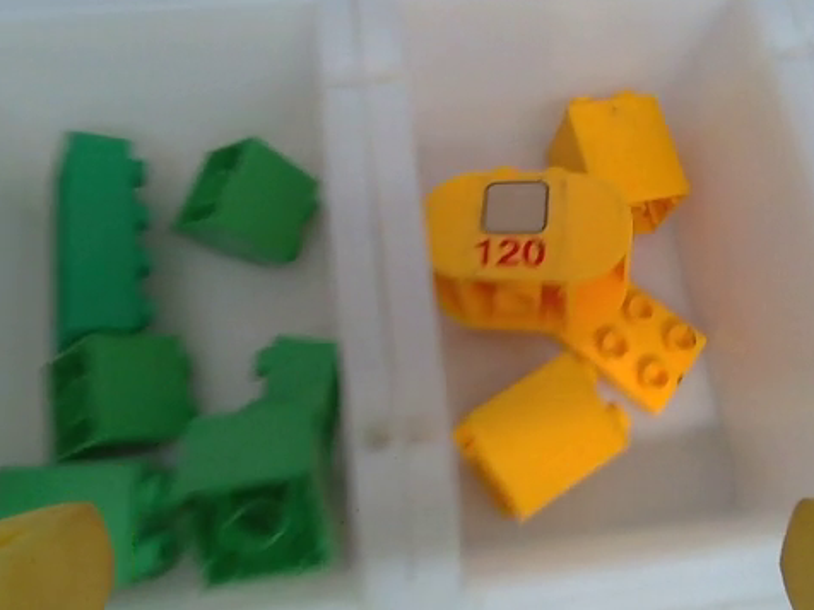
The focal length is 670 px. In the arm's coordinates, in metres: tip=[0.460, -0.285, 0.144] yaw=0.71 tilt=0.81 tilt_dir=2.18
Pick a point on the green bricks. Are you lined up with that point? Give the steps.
Green bricks: pixel (118, 392)
Where the gripper would land if lowered straight down: (420, 539)
Offset right in the picture ~ -0.081 m
Offset up in the picture ~ 0.038 m
Picture right, in the arm's axes = (cos(yaw), sin(yaw)) = (cos(0.71), sin(0.71)) = (0.758, 0.652)
Picture up, in the arm's axes = (-sin(yaw), cos(yaw)) = (-0.652, 0.758)
Move = offset right * picture right + offset up * picture up = -0.081 * (0.758, 0.652) + 0.038 * (-0.652, 0.758) = (-0.086, -0.024) m
Goal = tip + move = (0.460, -0.285) + (-0.086, -0.024) = (0.374, -0.309) m
Length of the move = sqrt((-0.086)**2 + (-0.024)**2) = 0.089 m
Lined up (within 0.02 m)? 0.089 >= 0.02, so no
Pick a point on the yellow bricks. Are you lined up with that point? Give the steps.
Yellow bricks: pixel (527, 229)
Where the gripper would land if lowered straight down: (420, 539)
Offset right in the picture ~ 0.031 m
Offset up in the picture ~ 0.080 m
Picture right, in the arm's axes = (cos(yaw), sin(yaw)) = (cos(0.71), sin(0.71)) = (0.758, 0.652)
Picture up, in the arm's axes = (-sin(yaw), cos(yaw)) = (-0.652, 0.758)
Move = offset right * picture right + offset up * picture up = 0.031 * (0.758, 0.652) + 0.080 * (-0.652, 0.758) = (-0.029, 0.081) m
Goal = tip + move = (0.460, -0.285) + (-0.029, 0.081) = (0.431, -0.204) m
Length of the move = sqrt((-0.029)**2 + 0.081**2) = 0.086 m
Lined up (within 0.02 m)? 0.086 >= 0.02, so no
